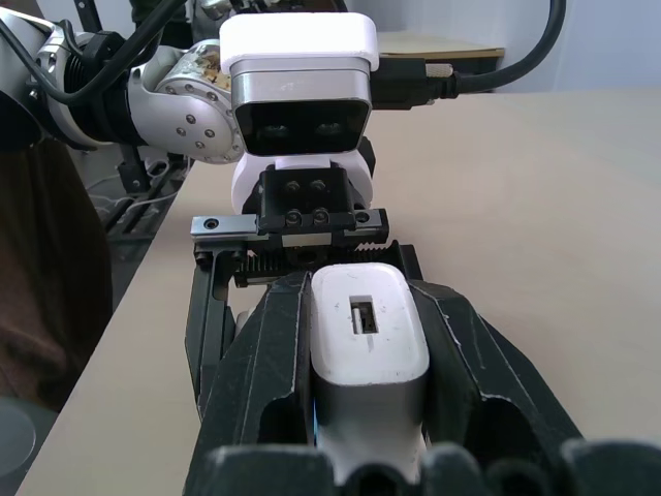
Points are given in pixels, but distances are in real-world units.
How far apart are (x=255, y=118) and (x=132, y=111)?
14.6 cm

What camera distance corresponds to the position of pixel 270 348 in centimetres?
6.6

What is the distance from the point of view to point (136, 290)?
10.66 inches

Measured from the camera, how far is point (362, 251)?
16.5 cm

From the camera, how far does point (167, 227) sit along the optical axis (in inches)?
13.55

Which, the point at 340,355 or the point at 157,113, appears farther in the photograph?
the point at 157,113

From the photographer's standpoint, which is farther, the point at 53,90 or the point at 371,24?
the point at 53,90

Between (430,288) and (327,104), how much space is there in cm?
6.2

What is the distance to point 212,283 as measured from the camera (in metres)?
0.151

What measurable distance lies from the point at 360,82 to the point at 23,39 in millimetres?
222

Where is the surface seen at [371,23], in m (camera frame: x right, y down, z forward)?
(0.014, -0.065, 0.117)

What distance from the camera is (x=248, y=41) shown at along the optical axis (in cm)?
11.1

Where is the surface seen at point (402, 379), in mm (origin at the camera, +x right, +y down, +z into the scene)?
(13, 23, 71)

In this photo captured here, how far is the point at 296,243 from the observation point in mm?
155

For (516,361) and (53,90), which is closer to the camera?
(516,361)

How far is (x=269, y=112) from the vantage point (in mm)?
120

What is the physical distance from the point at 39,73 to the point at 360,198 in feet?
0.614

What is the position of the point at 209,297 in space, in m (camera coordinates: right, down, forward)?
(-0.042, 0.018, 0.149)

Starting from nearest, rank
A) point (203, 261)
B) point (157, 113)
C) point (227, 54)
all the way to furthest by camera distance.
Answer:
point (227, 54)
point (203, 261)
point (157, 113)

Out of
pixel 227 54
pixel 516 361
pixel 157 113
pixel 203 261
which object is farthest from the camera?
pixel 157 113

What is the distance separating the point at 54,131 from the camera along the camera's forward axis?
25.3 centimetres

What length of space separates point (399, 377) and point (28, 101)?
0.892 ft

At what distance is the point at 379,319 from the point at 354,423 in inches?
0.78
